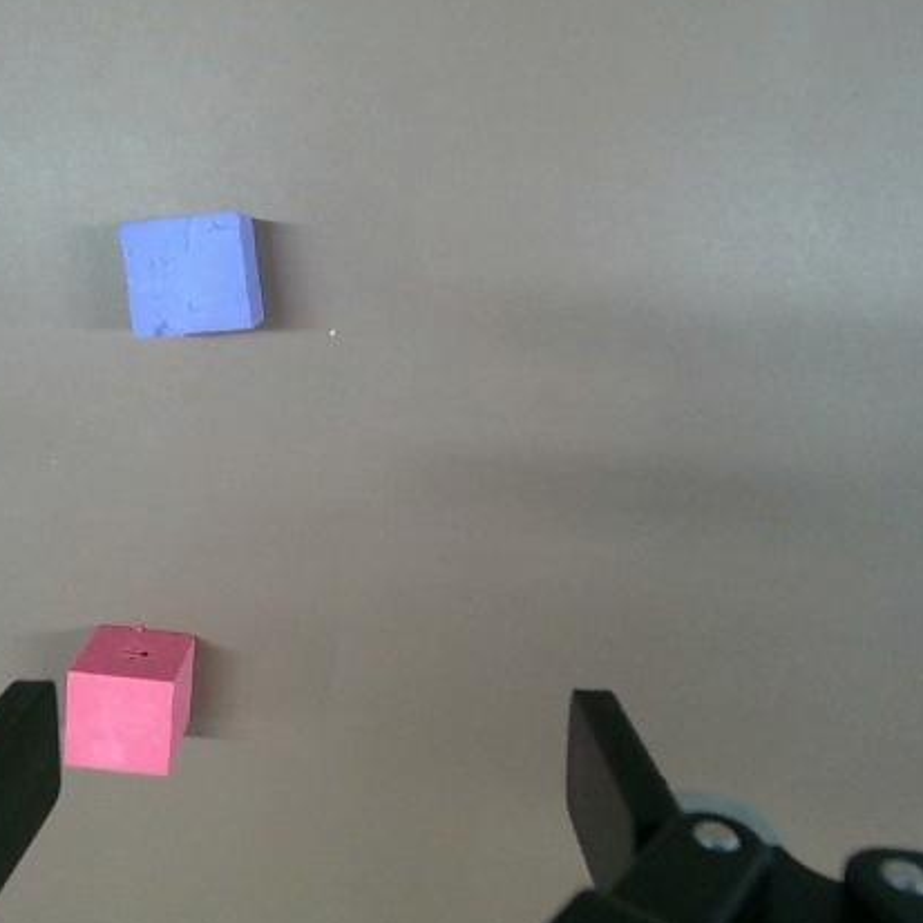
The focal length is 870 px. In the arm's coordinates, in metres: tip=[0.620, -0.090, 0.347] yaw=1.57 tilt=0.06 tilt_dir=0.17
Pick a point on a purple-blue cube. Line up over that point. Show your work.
Purple-blue cube: at (191, 278)
Spot straight below the gripper: (346, 427)
Error right in the image ≈ -0.076 m
Error up in the image ≈ 0.089 m
Image right, in the arm's axes = (cos(yaw), sin(yaw)) = (cos(1.57), sin(1.57)) = (0.001, 1.000)
Image up, in the arm's axes = (-sin(yaw), cos(yaw)) = (-1.000, 0.001)
Move = error right × image right + error up × image up = -0.076 × (0.001, 1.000) + 0.089 × (-1.000, 0.001) = (-0.089, -0.076) m
Goal = tip + move = (0.620, -0.090) + (-0.089, -0.076) = (0.531, -0.166) m
Length of the move = √((-0.089)² + (-0.076)²) = 0.117 m
Already lined up (within 0.02 m)? 0.117 ≥ 0.02, so no
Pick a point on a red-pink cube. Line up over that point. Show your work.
Red-pink cube: at (130, 698)
Spot straight below the gripper: (346, 427)
Error right in the image ≈ -0.123 m
Error up in the image ≈ -0.143 m
Image right, in the arm's axes = (cos(yaw), sin(yaw)) = (cos(1.57), sin(1.57)) = (0.001, 1.000)
Image up, in the arm's axes = (-sin(yaw), cos(yaw)) = (-1.000, 0.001)
Move = error right × image right + error up × image up = -0.123 × (0.001, 1.000) + (-0.143) × (-1.000, 0.001) = (0.143, -0.123) m
Goal = tip + move = (0.620, -0.090) + (0.143, -0.123) = (0.763, -0.213) m
Length of the move = √(0.143² + (-0.123)²) = 0.189 m
Already lined up (within 0.02 m)? 0.189 ≥ 0.02, so no
